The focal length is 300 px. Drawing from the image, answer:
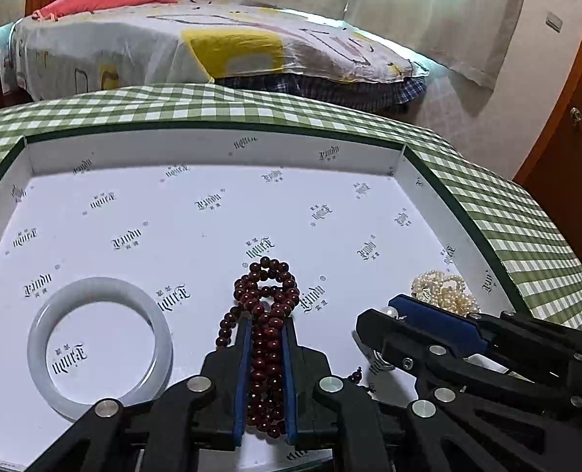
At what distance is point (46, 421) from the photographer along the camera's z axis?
7.3 cm

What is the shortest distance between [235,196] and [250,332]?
4.41 inches

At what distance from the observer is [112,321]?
0.382ft

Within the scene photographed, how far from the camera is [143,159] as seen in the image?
0.199 m

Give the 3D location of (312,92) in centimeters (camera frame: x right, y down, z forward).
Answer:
(5.8, -34.9, 66.9)

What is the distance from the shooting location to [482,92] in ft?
3.945

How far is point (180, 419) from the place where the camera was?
59 millimetres

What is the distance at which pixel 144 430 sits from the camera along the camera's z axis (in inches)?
2.28

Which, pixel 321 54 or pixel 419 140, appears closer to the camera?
pixel 419 140

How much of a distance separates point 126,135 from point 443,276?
23.9cm

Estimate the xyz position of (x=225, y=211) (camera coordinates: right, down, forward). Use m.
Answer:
(-0.042, -0.016, 0.187)

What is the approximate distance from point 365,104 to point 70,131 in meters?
1.001

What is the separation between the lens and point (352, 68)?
2.482ft

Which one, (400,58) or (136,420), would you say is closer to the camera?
(136,420)

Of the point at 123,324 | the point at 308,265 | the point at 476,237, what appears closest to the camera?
the point at 123,324

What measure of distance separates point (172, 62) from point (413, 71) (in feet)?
4.210

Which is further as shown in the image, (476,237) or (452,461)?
(476,237)

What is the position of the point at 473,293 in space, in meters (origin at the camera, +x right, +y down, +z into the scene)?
(0.138, 0.040, 0.191)

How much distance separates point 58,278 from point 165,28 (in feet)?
1.427

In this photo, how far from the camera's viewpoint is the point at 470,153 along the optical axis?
1.410 meters

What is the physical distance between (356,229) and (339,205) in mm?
26

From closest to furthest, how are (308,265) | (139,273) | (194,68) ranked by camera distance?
1. (139,273)
2. (308,265)
3. (194,68)

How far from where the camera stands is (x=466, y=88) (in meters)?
1.251
